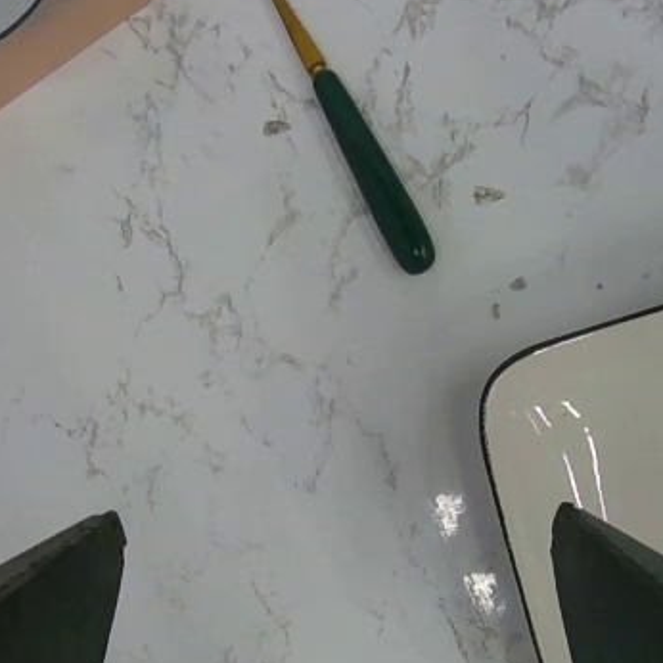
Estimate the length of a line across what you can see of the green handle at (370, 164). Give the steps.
True span ≈ 8.3 cm
Edges: (323, 69), (424, 271)
Apparent span = sqrt((424 - 323)^2 + (271 - 69)^2) = 226 px
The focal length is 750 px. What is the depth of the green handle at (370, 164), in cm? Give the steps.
Distance = focal length * true span / apparent span = 750 * 8.3 / 226 = 27.5 cm
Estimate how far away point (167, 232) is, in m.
0.30
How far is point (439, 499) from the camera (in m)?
0.27
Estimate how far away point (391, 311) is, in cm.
27.6
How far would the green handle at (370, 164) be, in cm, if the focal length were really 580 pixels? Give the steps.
Distance = focal length * true span / apparent span = 580 * 8.3 / 226 = 21.3 cm
